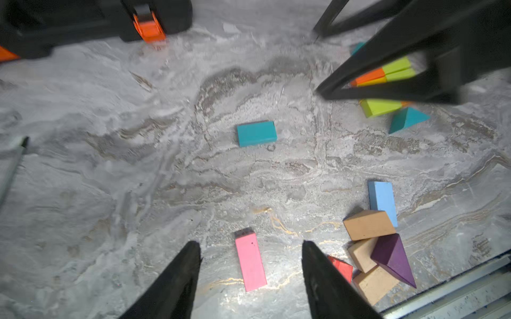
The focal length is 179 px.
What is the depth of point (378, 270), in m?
0.24
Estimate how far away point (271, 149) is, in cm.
29.1
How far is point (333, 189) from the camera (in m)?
0.28
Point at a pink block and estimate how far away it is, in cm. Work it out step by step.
Pixel: (249, 265)
Endpoints: (239, 261), (261, 256)
Apparent size = sqrt((261 - 239)^2 + (261 - 256)^2) = 23 px
True size ≈ 2.9 cm
Distance from the camera = focal length * true size / apparent size = 179 * 2.9 / 23 = 22.6 cm
